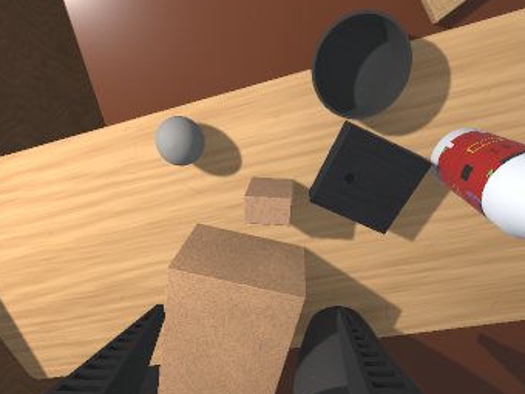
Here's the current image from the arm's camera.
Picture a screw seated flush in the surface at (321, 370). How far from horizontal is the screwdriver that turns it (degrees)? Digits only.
2
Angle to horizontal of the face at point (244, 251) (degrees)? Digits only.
90
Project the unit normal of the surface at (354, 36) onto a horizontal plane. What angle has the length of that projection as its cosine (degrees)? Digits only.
90
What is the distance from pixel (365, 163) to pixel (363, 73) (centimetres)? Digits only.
6.8
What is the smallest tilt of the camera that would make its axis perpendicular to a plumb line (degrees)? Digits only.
69
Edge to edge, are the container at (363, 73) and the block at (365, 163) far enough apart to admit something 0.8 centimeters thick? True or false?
False
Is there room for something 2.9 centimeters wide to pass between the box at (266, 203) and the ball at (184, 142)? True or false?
True
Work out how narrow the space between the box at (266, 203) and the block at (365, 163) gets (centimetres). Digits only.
1.5
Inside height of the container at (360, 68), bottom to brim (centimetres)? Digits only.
2.9
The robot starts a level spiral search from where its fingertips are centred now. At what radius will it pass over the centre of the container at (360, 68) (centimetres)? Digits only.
11.2
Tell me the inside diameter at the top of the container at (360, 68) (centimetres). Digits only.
6.3
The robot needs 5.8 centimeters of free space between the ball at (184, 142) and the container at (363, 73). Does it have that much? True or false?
True
